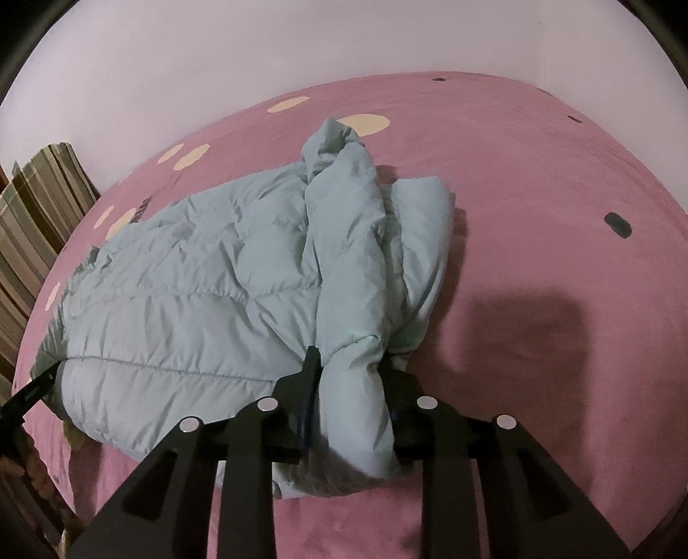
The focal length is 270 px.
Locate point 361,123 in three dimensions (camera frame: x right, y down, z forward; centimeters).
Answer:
(2.5, -24.3, 33.6)

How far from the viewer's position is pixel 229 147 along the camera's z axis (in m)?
0.402

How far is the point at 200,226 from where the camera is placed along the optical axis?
23.2 centimetres

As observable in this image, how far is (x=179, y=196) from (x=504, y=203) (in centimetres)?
43.3

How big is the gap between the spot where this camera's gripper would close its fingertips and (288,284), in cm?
6.2

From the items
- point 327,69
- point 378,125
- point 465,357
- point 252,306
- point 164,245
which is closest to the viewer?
point 465,357

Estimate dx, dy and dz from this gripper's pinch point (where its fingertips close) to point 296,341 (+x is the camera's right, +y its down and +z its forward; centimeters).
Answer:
(-2.8, -0.7, 1.5)

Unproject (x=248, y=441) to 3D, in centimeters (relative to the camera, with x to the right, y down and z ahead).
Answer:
(-2.6, 4.2, 6.0)

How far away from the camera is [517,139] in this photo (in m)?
0.260

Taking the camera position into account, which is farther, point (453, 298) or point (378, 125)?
point (378, 125)

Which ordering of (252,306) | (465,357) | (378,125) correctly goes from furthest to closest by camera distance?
(378,125)
(252,306)
(465,357)

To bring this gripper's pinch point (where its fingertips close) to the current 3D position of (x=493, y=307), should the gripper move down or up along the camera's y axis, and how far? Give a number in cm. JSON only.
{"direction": "up", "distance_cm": 2.5}

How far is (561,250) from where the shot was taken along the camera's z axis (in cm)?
15.0

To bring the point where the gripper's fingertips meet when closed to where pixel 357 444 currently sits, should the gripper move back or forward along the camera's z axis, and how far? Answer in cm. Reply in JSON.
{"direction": "back", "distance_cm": 5.9}

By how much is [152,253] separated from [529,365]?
337 millimetres

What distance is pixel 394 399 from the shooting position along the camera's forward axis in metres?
0.081

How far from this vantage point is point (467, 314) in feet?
0.466

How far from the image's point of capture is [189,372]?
0.148 meters

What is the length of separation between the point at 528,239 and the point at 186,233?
0.309m

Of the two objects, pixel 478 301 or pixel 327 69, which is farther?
pixel 327 69

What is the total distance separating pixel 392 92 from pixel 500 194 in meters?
0.393

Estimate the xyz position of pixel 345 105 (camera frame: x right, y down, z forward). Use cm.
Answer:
(0.2, -33.7, 40.6)

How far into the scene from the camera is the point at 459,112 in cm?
32.7

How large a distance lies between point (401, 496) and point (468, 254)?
15.3 cm

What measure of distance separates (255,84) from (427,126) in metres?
0.641

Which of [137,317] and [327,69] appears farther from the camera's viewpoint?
[327,69]

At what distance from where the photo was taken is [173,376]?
149 millimetres
